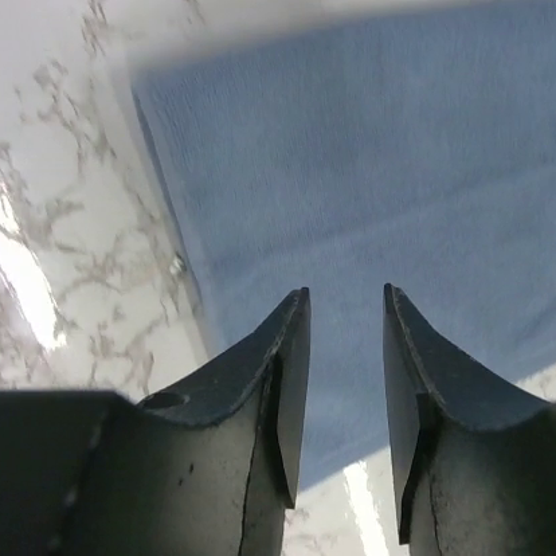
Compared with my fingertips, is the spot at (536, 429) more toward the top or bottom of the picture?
bottom
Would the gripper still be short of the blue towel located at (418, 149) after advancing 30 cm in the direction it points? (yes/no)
no
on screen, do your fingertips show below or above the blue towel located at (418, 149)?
below
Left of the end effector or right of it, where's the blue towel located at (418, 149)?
right
